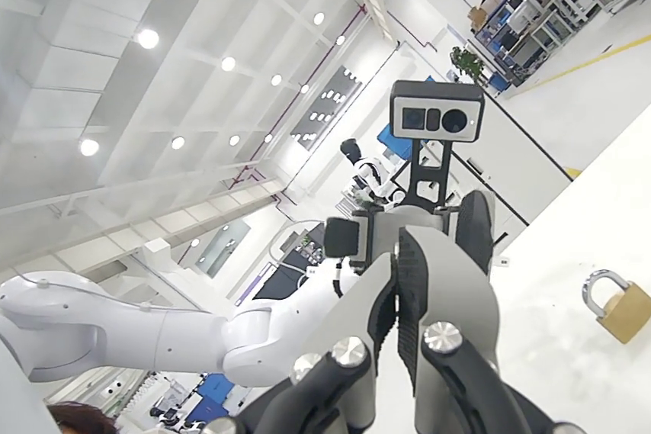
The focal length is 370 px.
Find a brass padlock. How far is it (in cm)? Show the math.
Position in the image: (630, 307)
Opposite edges: (598, 321), (632, 283)
Size in pixels = √((632 - 598)² + (321 - 283)²) = 51 px
Real size ≈ 4.1 cm
Depth = focal length · real size / size in pixels = 370 · 4.1 / 51 = 29.7 cm
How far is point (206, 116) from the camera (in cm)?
477.8
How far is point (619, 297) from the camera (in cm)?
29.8
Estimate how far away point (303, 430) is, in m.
0.071
